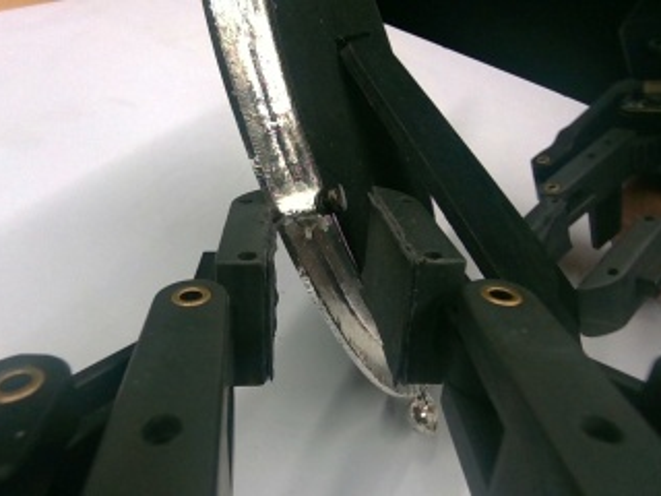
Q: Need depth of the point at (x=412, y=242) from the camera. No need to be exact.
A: 9 cm
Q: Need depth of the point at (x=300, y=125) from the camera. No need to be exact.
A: 10 cm
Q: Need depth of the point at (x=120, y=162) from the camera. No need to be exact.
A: 22 cm
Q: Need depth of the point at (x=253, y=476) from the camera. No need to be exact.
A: 14 cm
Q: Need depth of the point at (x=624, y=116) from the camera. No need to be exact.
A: 22 cm
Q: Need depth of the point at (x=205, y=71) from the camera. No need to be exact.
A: 32 cm
